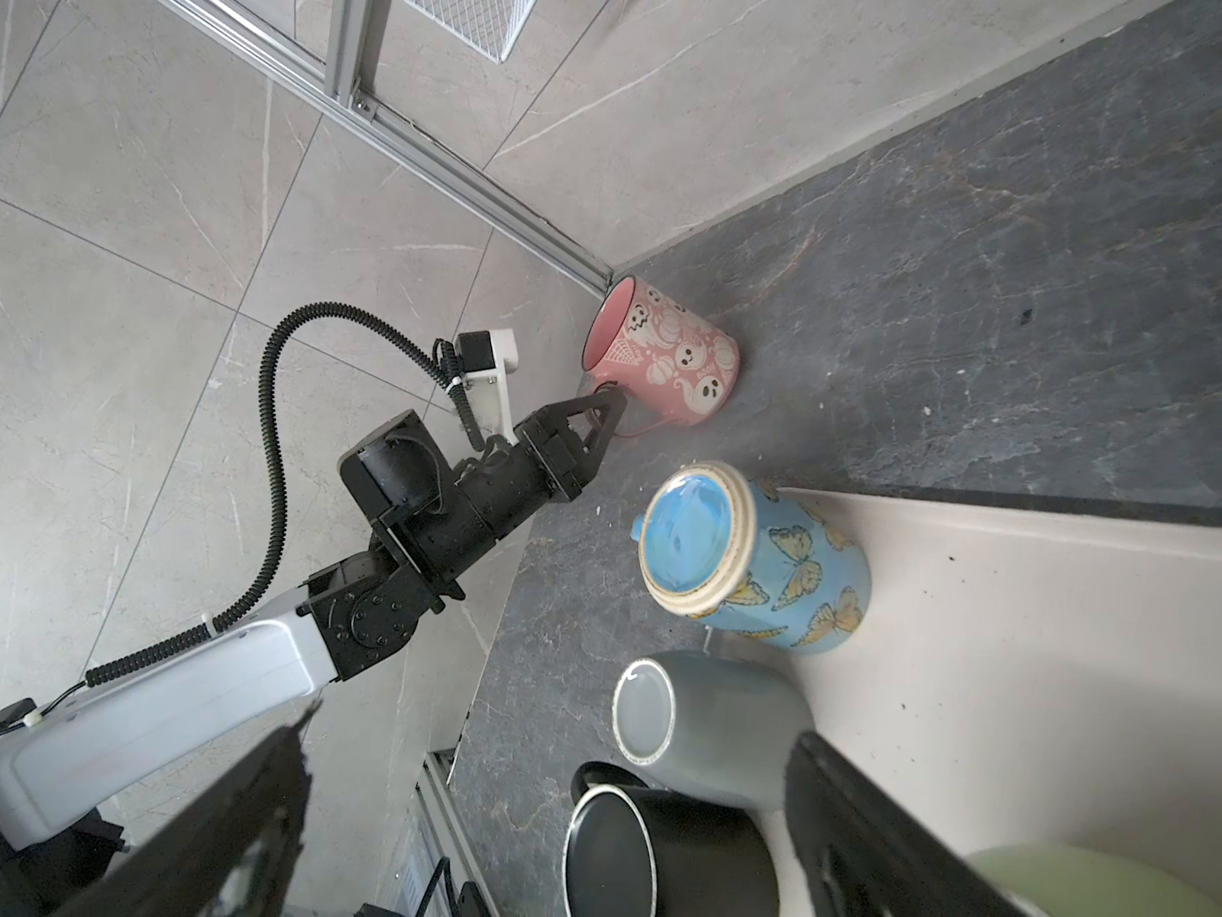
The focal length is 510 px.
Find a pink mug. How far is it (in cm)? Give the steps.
Location: (652, 348)
Opposite edges: (595, 318), (724, 401)
Size in pixels = √((724 − 595)² + (401 − 318)²) = 153 px
Actual size ≈ 13.7 cm
Distance = focal length × actual size / size in pixels = 510 × 13.7 / 153 = 45.7 cm
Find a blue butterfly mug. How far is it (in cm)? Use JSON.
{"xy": [749, 565], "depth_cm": 25.9}
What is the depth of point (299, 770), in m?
0.091
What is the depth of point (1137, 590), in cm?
21.6
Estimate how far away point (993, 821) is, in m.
0.229
